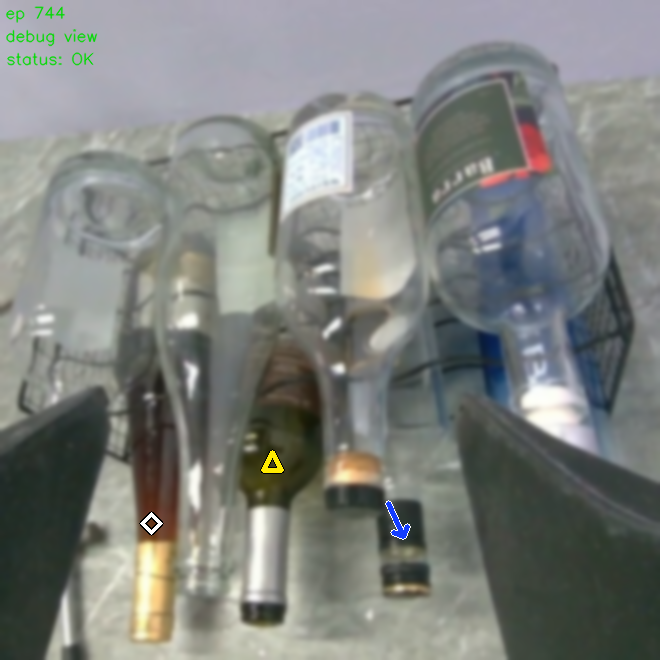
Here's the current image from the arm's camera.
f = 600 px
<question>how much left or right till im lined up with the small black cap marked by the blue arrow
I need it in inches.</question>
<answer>2.6 to the right</answer>
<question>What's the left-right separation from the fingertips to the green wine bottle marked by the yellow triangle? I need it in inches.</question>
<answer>0.6 to the left</answer>
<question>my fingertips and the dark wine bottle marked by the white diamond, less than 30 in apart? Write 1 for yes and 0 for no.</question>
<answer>1</answer>
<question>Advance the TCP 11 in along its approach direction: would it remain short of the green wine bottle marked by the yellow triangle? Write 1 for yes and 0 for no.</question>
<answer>0</answer>
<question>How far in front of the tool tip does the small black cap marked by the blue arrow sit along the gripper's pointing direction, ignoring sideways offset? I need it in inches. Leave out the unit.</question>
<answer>2.0</answer>
